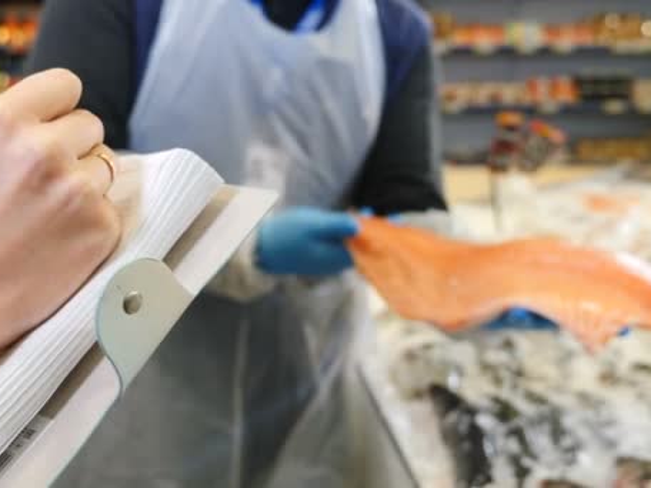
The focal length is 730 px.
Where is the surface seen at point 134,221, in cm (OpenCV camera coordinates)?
(-11, -1, 41)

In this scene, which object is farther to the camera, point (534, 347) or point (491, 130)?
point (491, 130)

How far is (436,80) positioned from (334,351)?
1.32 ft

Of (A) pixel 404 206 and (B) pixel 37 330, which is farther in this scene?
(A) pixel 404 206

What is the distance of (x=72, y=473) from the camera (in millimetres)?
524

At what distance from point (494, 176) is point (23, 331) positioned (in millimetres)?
1157

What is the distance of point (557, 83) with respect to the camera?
417cm

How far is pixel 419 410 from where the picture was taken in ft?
2.44

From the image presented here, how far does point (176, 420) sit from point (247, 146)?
31 centimetres

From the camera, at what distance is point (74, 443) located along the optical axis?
343mm

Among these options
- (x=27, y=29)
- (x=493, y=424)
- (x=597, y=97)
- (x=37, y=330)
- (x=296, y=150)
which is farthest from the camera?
(x=597, y=97)

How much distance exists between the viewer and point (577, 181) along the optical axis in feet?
5.27

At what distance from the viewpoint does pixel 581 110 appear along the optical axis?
4450mm

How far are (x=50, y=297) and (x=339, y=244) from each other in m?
0.40

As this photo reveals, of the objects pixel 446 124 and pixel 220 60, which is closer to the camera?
pixel 220 60

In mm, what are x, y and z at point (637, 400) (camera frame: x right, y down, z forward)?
(315, 158, 750)

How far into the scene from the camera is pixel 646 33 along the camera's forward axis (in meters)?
3.99

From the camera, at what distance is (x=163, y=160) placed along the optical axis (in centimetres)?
43

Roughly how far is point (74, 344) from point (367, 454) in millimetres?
526

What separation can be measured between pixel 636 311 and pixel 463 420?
0.19 metres

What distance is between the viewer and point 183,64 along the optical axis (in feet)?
2.50

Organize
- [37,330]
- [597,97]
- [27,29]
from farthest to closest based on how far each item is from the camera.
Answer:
[597,97] > [27,29] > [37,330]

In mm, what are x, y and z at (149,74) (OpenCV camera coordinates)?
(-185, -177, 758)
